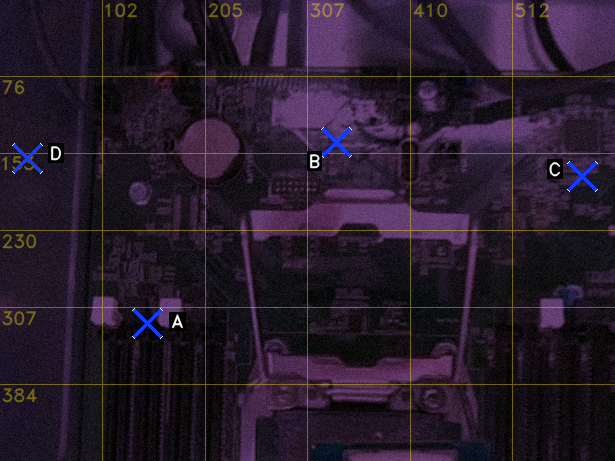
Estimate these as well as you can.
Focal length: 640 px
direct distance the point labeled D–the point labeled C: 169 mm
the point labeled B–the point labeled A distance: 84 mm
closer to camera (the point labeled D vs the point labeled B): the point labeled D
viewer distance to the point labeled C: 204 mm
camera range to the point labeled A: 198 mm
